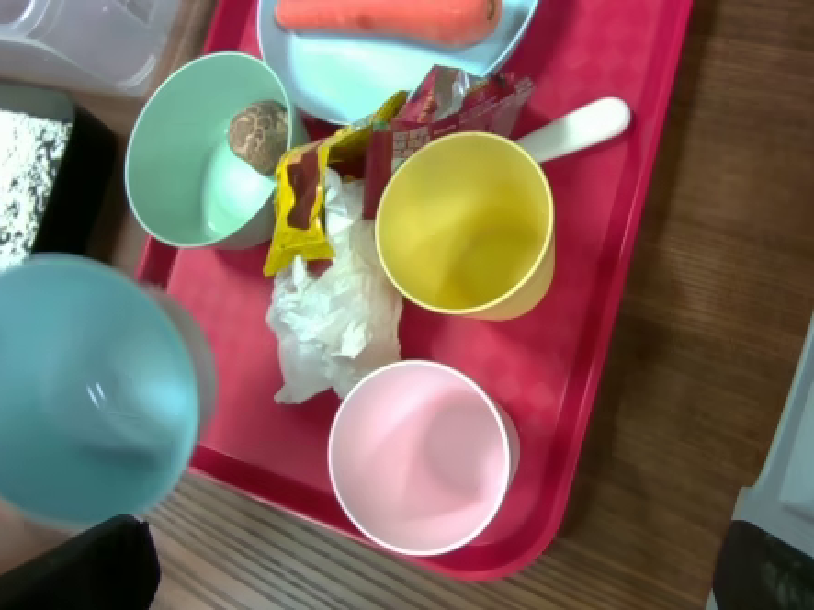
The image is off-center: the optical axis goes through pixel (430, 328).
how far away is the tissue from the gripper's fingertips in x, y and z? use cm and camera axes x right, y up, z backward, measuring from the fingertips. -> (-4.6, 4.4, -19.8)
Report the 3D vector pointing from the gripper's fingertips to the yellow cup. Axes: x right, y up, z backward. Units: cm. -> (1.8, 9.3, -19.9)
